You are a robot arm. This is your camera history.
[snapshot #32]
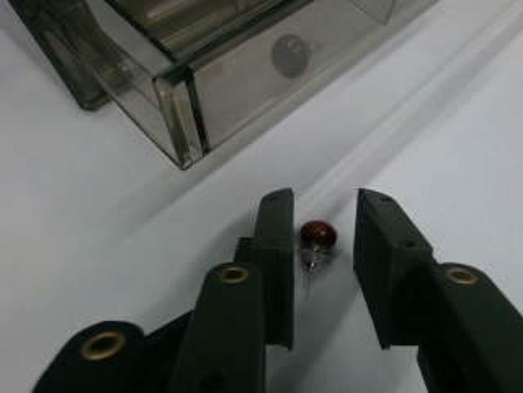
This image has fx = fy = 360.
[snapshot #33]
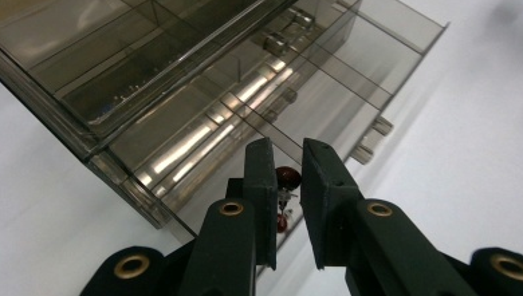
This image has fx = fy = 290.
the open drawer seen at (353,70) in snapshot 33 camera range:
26.8 centimeters
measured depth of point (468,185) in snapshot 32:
12.6 centimeters
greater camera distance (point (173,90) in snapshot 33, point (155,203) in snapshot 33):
point (155,203) in snapshot 33
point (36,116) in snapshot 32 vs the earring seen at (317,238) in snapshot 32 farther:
point (36,116) in snapshot 32
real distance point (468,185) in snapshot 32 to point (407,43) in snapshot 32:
7.7 centimeters
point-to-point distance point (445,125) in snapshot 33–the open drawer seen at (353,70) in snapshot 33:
9.2 centimeters
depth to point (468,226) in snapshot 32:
11.9 centimeters
